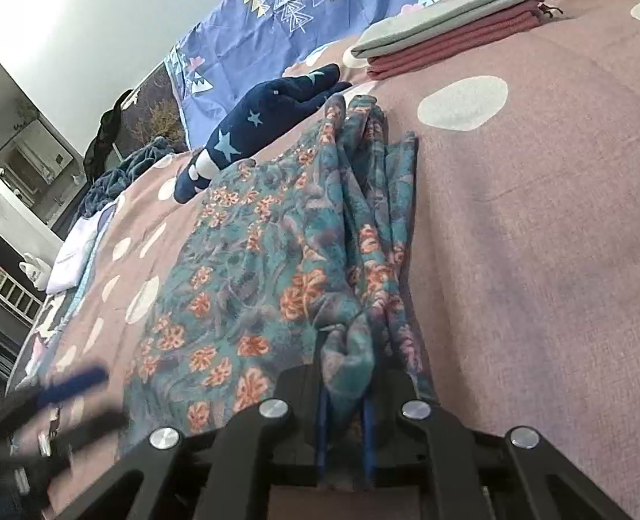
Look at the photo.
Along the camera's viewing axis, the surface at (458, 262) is 151 millimetres out.
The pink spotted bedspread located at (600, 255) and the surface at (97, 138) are 1817 millimetres apart.
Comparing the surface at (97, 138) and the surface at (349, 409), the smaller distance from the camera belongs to the surface at (349, 409).
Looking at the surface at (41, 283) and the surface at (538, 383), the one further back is the surface at (41, 283).
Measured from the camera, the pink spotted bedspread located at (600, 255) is 103 millimetres away.
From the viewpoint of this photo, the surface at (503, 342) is 118 millimetres away.
